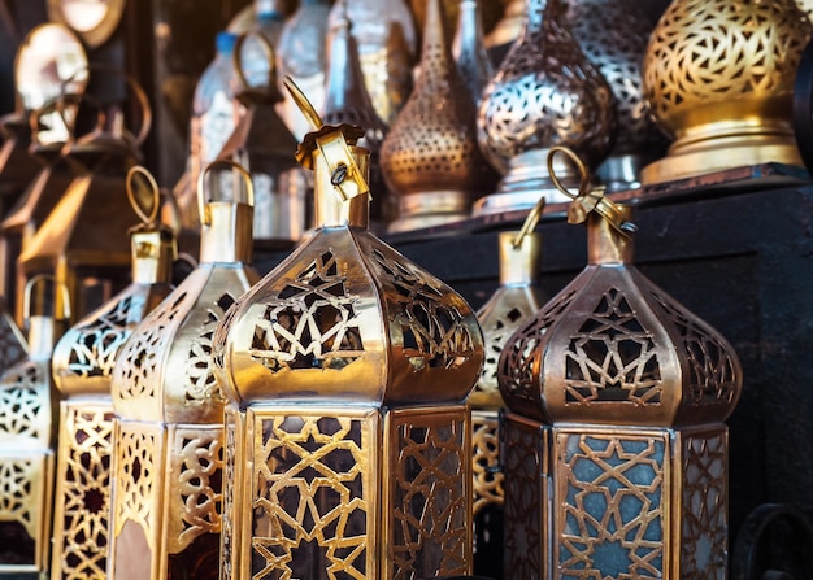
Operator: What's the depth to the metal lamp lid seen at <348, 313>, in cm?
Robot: 89.8 centimeters from the camera.
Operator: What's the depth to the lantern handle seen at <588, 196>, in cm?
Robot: 100.0 centimeters from the camera.
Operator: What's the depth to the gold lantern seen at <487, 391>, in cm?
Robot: 110.6 centimeters from the camera.
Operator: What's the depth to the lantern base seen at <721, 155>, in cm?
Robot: 118.8 centimeters from the camera.
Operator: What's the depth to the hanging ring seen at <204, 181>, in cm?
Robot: 110.3 centimeters from the camera.
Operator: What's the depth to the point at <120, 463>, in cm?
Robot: 103.7 centimeters from the camera.
